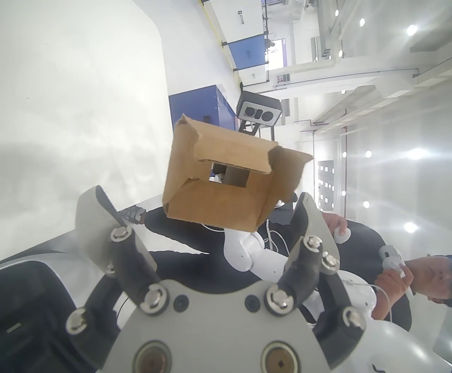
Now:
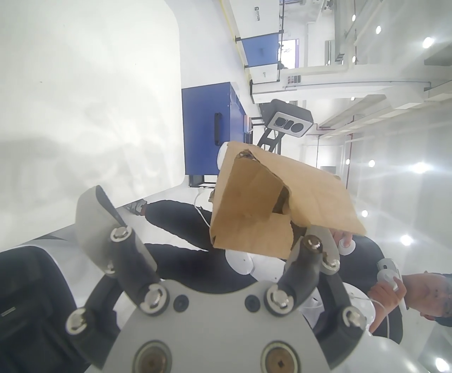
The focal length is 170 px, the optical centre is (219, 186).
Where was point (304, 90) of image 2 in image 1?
[294, 88]
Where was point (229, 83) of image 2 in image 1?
[214, 86]
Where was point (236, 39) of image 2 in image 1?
[222, 43]
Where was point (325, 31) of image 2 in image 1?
[310, 28]
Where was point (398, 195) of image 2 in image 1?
[397, 183]
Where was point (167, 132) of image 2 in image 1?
[158, 137]
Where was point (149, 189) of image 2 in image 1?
[142, 194]
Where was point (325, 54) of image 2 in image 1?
[311, 51]
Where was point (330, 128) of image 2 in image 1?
[324, 122]
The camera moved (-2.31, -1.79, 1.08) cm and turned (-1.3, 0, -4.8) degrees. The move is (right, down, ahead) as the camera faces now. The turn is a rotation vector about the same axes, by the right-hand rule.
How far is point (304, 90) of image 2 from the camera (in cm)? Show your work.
In image 1: (294, 88)
Lens distortion: small
With the camera's turn undone = (294, 88) rotated by (1.3, 0, 4.8) degrees = (303, 90)
Parallax in x = 303 - 304 = -1 px, too small to triangulate
Depth ≈ 520.2 cm
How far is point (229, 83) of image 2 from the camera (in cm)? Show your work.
In image 1: (214, 86)
Lens distortion: small
With the camera's turn undone = (214, 86) rotated by (1.3, 0, 4.8) degrees = (223, 81)
Parallax in x = 223 - 229 = -6 px, too small to triangulate
Depth ≈ 72.1 cm
